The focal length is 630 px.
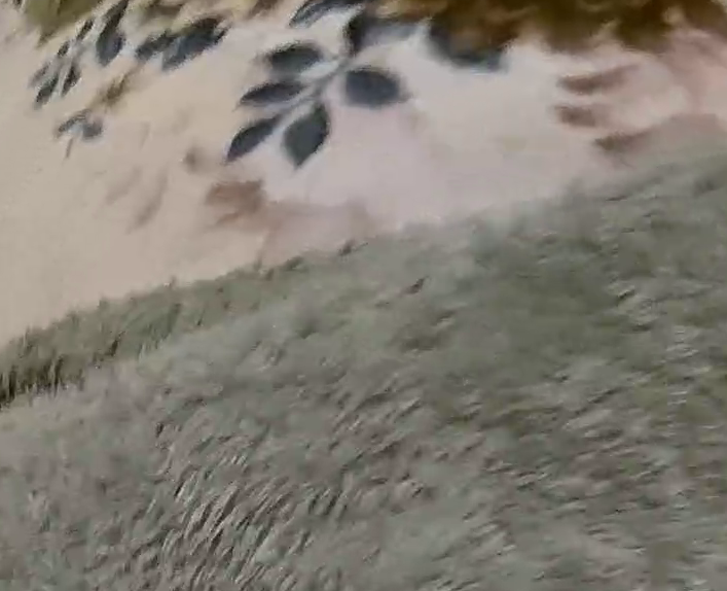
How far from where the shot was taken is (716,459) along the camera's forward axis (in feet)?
0.324

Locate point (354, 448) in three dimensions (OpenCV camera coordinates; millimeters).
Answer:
(-2, 30, 121)

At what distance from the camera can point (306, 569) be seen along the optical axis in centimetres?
11.7

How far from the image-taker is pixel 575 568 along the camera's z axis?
101 millimetres

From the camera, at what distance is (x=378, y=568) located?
0.113 m

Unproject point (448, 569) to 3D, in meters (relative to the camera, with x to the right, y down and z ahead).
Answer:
(0.016, 0.050, 0.108)

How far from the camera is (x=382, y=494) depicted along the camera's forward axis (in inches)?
4.60

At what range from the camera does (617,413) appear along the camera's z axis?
0.351ft

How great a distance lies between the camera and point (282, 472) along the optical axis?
0.405 ft

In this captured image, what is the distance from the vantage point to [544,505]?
10.7 cm

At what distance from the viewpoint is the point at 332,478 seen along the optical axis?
12.0cm
